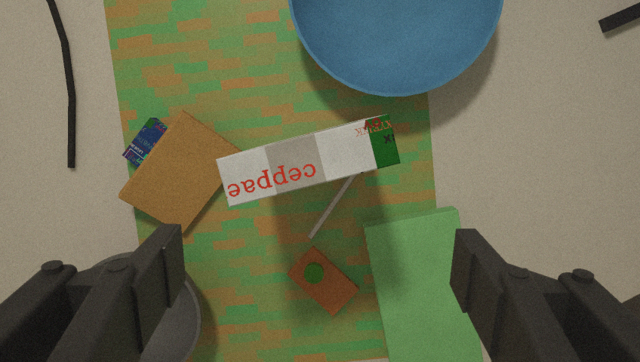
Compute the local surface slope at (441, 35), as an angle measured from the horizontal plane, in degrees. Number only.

35

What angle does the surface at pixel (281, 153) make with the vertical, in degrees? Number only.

90

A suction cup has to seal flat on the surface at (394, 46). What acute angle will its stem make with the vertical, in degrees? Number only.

9

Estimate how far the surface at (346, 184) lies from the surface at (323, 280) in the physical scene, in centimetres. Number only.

10

